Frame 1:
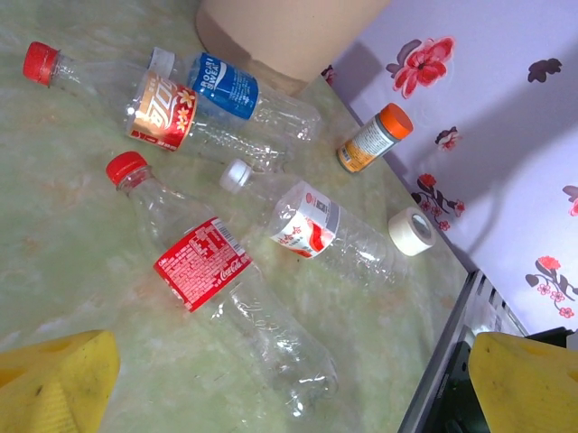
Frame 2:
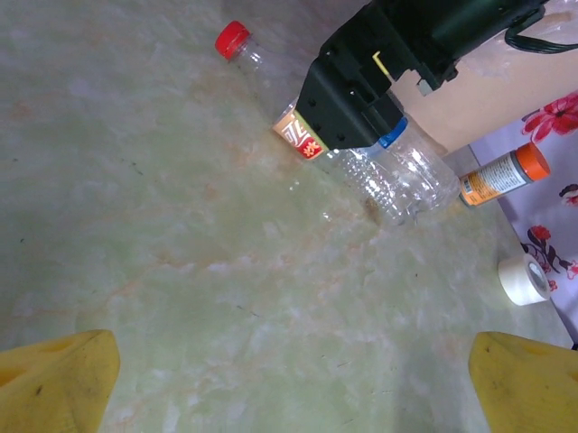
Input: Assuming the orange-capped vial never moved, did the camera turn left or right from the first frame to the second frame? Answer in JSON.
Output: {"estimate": "left"}
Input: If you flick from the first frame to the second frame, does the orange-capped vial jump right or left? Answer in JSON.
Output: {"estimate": "right"}
